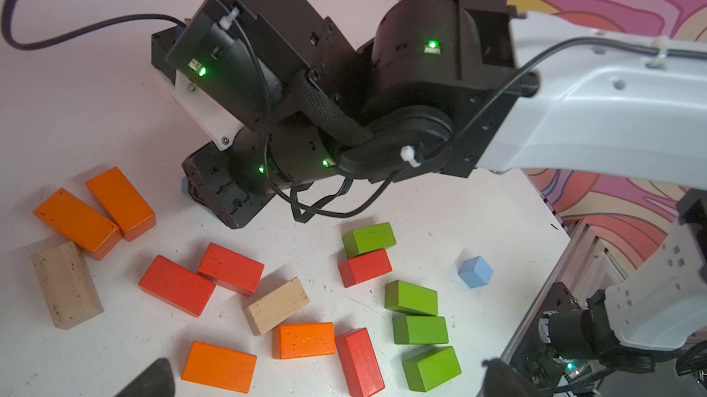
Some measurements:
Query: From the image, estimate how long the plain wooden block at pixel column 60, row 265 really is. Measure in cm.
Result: That's around 6.3cm.
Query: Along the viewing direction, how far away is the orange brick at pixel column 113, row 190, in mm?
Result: The depth is 293mm.
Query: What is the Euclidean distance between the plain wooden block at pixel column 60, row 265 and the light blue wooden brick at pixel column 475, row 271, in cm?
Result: About 47.0cm, straight-line.
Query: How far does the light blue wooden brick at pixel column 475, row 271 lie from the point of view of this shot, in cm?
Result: It's 44.0cm away.
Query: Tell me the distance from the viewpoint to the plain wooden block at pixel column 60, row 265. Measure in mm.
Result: 254mm from the camera.
